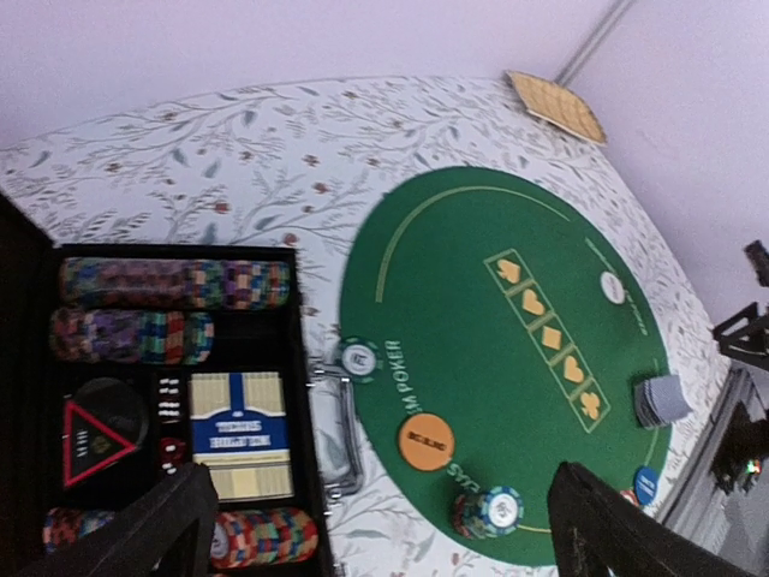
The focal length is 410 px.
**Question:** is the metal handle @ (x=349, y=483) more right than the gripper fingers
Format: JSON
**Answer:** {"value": false}

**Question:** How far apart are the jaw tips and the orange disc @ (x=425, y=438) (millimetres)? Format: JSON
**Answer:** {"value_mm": 245}

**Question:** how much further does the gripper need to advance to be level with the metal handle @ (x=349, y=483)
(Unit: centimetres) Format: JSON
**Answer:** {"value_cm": 13.2}

